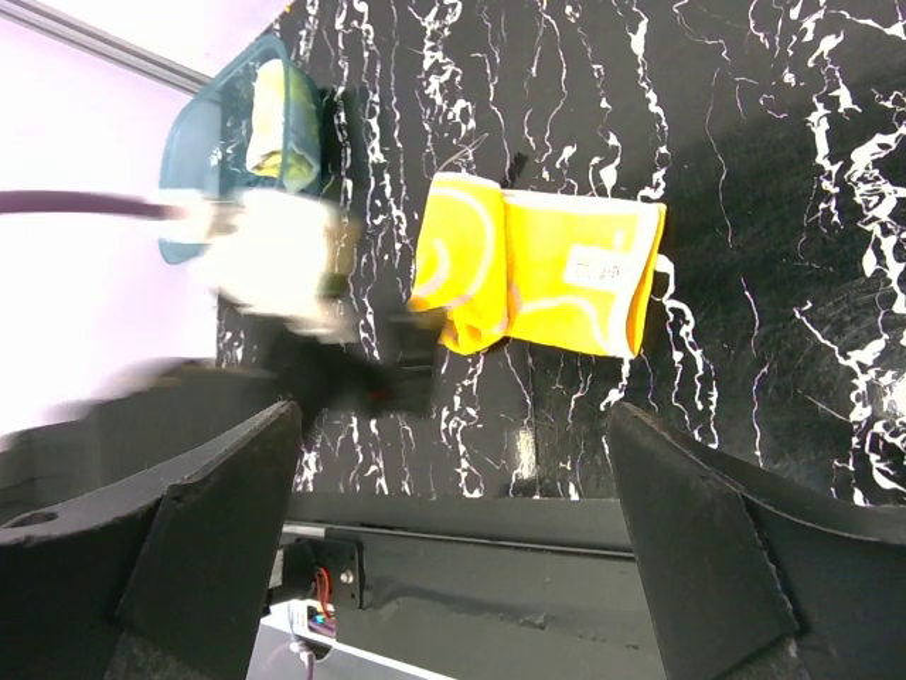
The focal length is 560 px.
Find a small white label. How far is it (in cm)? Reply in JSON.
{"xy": [592, 268], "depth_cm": 43.1}
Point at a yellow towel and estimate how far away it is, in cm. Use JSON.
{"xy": [552, 269], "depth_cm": 45.5}
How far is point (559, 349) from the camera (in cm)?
46.1
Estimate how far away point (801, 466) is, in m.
0.340
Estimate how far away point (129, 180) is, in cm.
85.1
